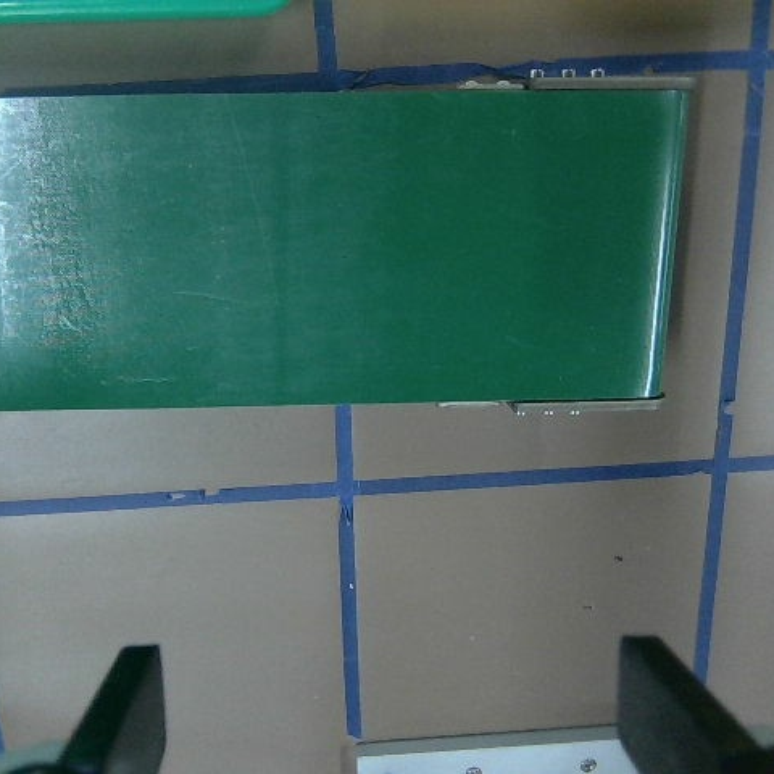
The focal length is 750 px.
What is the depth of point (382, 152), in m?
0.351
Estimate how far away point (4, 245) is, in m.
0.359
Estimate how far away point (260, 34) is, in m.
0.399
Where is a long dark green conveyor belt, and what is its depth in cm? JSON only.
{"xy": [382, 245], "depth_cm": 36.3}
